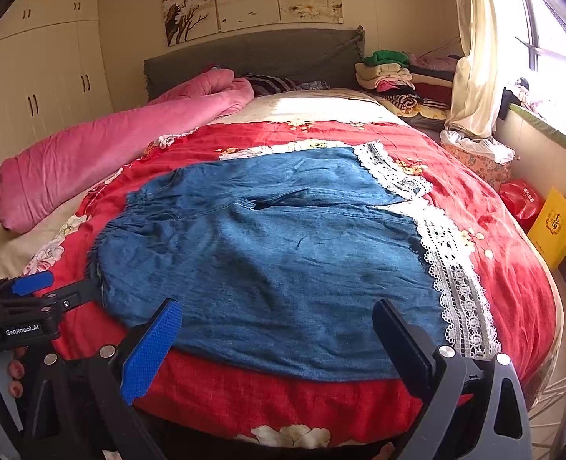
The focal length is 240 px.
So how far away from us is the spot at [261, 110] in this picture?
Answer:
102.9 centimetres.
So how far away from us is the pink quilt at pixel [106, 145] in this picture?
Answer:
56.7 centimetres.
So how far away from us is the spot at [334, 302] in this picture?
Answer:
20.0 centimetres.
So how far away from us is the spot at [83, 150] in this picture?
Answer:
50.9 centimetres.
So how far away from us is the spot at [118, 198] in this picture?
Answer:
41.2 centimetres.
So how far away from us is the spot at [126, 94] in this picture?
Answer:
204.7 centimetres.
